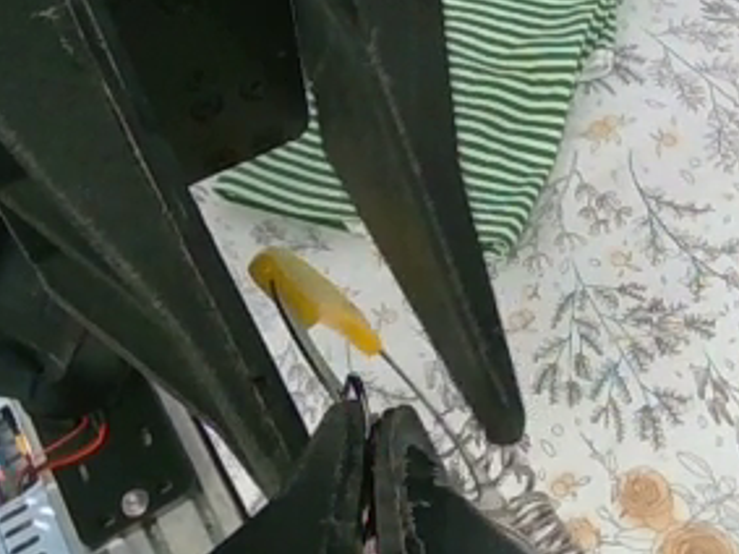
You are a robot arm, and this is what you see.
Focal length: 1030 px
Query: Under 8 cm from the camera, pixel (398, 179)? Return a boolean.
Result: false
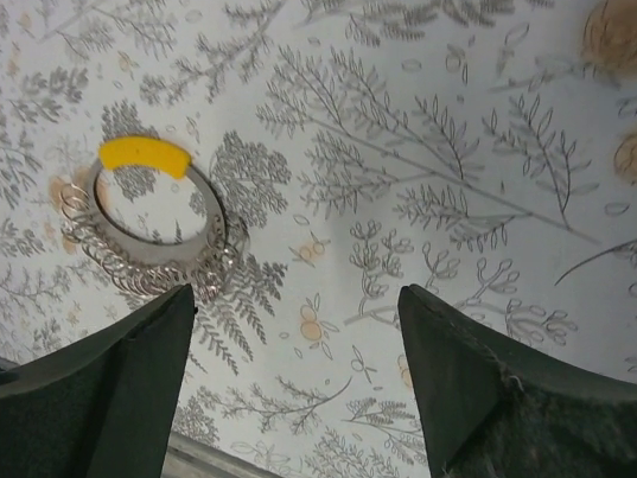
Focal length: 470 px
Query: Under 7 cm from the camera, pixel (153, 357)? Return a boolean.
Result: false
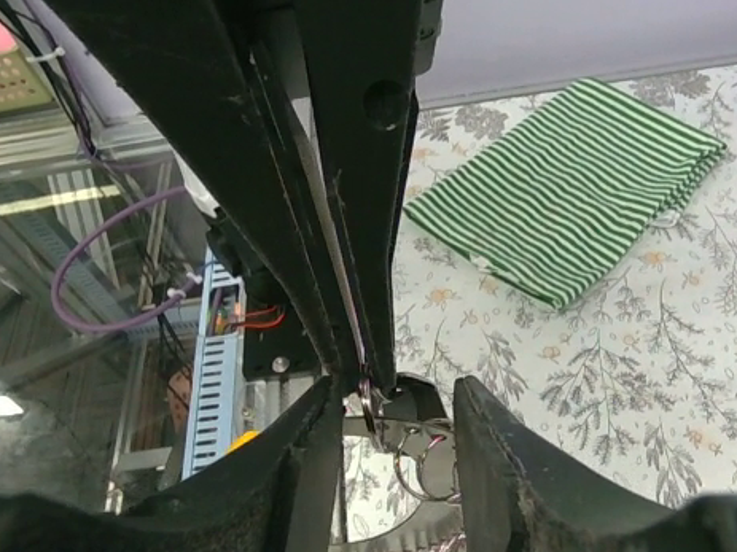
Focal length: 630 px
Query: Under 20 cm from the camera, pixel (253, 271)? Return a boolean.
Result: false
